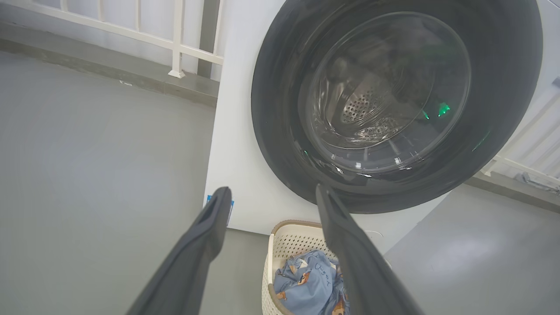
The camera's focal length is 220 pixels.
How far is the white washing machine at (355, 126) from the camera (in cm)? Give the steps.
True size ≈ 53.6 cm
Endpoints: (214, 126), (515, 126)
Size in the image = 515 − 214 = 301 px
Depth = focal length × true size ÷ size in the image = 220 × 53.6 ÷ 301 = 39.2 cm
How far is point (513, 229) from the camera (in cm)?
109.2
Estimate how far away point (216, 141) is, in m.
0.43
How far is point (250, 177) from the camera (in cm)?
48.2
